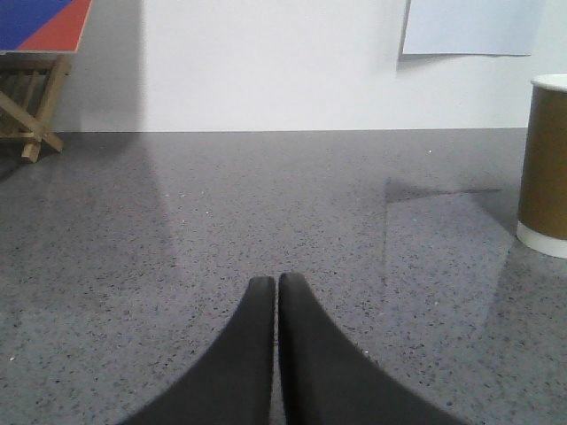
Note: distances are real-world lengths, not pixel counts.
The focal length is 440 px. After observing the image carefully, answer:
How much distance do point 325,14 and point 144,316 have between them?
51.6 cm

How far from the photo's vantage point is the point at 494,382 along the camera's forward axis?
0.703 ft

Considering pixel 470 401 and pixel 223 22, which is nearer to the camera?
pixel 470 401

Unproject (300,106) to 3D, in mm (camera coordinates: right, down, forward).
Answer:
(42, -136, 680)

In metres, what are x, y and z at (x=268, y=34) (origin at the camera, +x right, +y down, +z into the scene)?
(-0.007, -0.232, 0.636)

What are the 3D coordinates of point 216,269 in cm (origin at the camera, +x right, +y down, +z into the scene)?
(-4.1, 5.4, 31.2)

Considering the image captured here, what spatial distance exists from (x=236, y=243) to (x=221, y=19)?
0.402 meters

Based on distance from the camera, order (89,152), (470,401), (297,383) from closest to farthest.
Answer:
(297,383) < (470,401) < (89,152)

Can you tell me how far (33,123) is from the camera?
51.8cm

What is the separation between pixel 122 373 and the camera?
228 millimetres

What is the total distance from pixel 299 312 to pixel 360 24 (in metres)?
0.621

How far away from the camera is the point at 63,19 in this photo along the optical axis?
430mm

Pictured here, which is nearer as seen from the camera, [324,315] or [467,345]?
[324,315]

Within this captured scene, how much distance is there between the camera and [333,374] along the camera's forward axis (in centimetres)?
7.1

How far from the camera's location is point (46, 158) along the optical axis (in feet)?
1.796

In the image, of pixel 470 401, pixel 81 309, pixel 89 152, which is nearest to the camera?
pixel 470 401

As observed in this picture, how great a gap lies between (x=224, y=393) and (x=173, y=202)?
36.3 centimetres

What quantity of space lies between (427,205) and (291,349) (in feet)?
1.164

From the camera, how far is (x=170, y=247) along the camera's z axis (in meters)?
0.339

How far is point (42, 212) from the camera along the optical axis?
0.402 meters

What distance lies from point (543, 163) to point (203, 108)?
0.478 m

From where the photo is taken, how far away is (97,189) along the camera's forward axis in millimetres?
453

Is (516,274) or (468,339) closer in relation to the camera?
(468,339)
